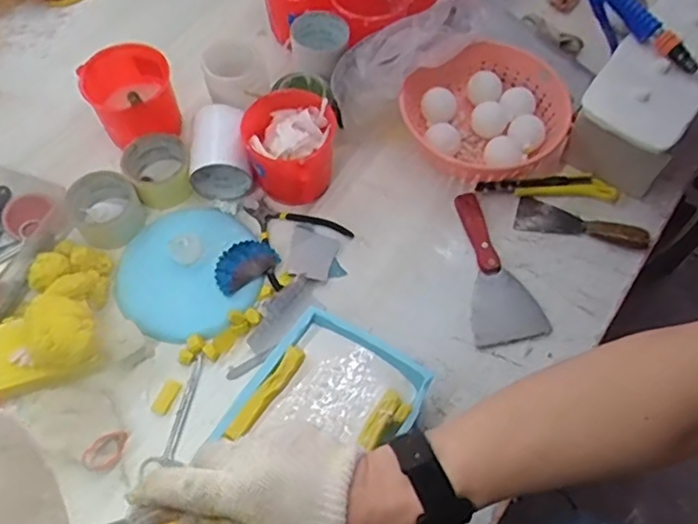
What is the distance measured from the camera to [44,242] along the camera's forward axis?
0.83 metres

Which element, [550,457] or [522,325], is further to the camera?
[522,325]

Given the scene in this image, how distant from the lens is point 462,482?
14.81 inches

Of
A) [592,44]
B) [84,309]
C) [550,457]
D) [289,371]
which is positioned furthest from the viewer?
[592,44]

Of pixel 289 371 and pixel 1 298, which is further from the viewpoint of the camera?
pixel 1 298

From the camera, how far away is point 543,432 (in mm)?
366

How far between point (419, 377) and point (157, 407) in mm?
308

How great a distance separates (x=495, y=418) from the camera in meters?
0.37

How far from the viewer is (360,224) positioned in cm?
84.4

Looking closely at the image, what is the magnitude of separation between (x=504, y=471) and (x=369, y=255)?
1.588ft

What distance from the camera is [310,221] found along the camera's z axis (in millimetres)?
849

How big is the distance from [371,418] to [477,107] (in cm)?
49.5

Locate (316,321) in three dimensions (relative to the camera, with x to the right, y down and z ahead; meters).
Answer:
(-0.035, 0.065, 0.693)

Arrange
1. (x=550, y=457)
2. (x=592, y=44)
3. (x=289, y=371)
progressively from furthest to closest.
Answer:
1. (x=592, y=44)
2. (x=289, y=371)
3. (x=550, y=457)

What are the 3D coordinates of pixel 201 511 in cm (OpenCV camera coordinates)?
(-8.9, 15.0, 37.9)

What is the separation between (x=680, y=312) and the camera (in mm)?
1593

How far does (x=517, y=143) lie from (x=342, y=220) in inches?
10.81

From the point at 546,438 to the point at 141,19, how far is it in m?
0.95

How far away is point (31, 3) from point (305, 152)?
0.60 m

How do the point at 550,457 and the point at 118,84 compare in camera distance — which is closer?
the point at 550,457

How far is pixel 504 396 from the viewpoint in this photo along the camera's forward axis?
0.39 m

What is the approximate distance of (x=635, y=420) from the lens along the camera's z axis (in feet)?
1.20

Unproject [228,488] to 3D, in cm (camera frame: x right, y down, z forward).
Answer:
(-7.1, 13.4, 37.2)
